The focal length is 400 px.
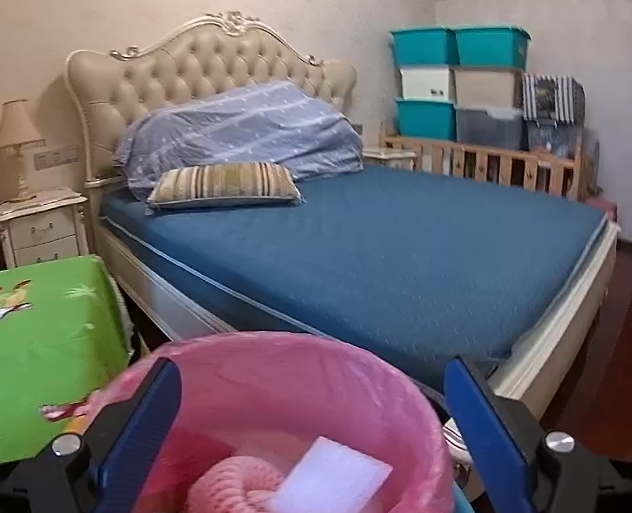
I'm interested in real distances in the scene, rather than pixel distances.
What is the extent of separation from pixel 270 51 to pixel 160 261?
69.06 inches

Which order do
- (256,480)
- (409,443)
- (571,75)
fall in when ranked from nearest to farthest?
1. (409,443)
2. (256,480)
3. (571,75)

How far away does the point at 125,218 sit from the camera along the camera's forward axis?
151.8 centimetres

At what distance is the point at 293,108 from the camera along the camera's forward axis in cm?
200.6

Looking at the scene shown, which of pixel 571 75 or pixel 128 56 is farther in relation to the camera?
pixel 571 75

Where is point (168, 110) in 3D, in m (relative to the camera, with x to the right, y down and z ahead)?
(-0.678, -0.671, 1.675)

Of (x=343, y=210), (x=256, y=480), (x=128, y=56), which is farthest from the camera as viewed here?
(x=128, y=56)

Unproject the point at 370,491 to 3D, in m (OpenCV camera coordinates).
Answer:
(0.035, 0.148, 0.220)

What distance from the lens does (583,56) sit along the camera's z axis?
260.1 cm

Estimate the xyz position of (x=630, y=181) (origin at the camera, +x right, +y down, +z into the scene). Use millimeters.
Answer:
(2667, -641, 2596)

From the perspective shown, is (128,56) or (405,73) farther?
(405,73)

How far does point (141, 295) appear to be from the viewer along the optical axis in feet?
4.82

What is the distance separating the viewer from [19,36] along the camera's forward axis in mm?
1411

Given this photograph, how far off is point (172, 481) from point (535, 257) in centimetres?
98.4

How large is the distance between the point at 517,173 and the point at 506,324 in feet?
8.10

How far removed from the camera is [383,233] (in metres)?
1.13

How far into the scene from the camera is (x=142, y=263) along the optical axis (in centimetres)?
140.7

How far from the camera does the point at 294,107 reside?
2006mm

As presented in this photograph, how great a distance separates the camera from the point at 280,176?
4.803 feet

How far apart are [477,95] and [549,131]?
0.64 metres

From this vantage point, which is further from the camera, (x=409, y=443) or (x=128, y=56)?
(x=128, y=56)

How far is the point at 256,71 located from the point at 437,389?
230.0 cm

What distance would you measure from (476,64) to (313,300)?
278.0 cm
